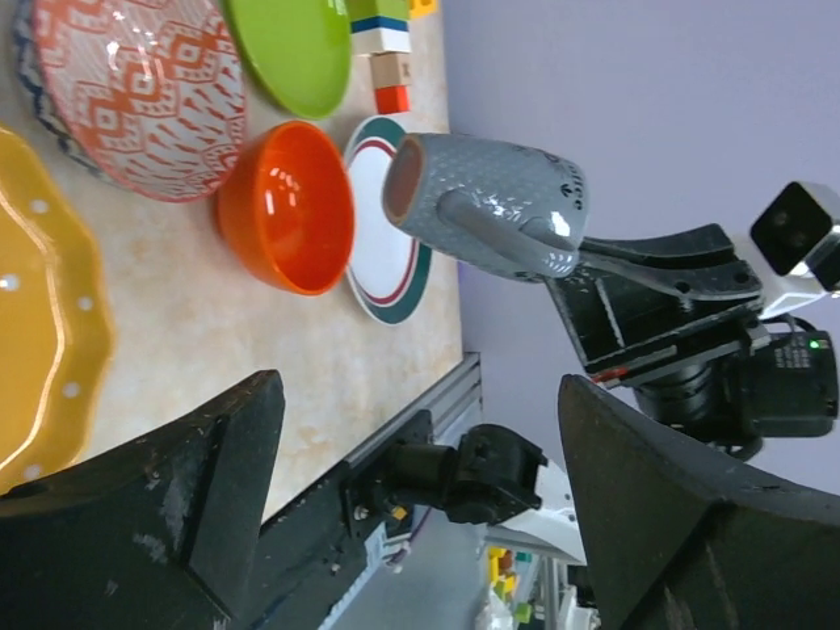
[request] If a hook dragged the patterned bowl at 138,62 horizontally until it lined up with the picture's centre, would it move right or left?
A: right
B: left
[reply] A
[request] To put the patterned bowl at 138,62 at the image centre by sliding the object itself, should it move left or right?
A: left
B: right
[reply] B
